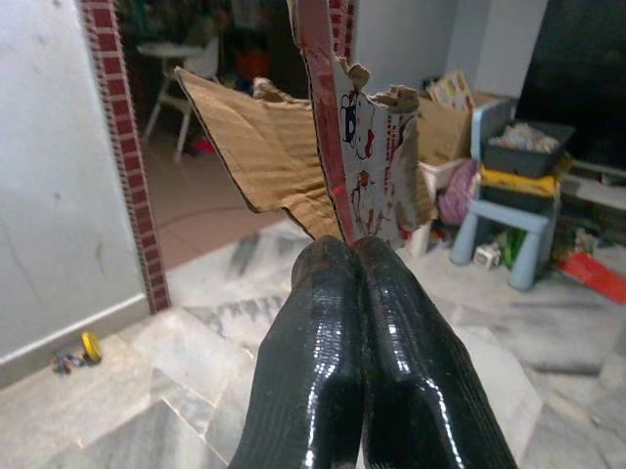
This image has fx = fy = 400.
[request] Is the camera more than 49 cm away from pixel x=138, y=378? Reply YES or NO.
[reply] YES
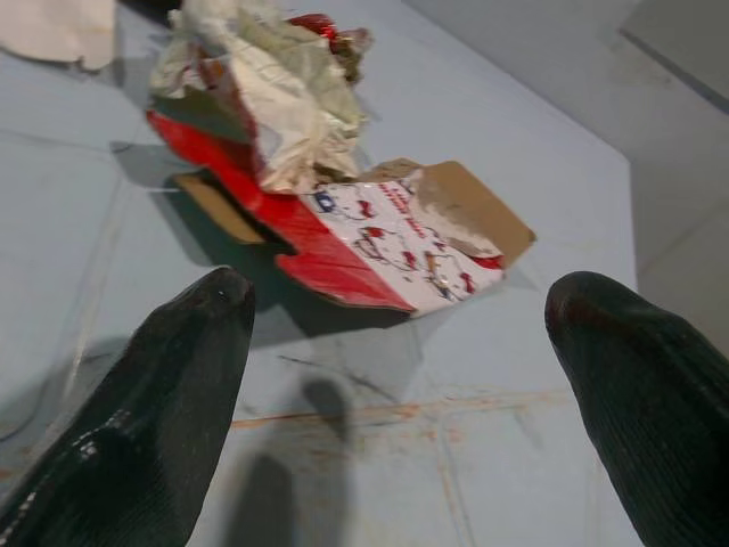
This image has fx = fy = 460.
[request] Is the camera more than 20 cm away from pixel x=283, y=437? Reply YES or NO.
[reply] NO
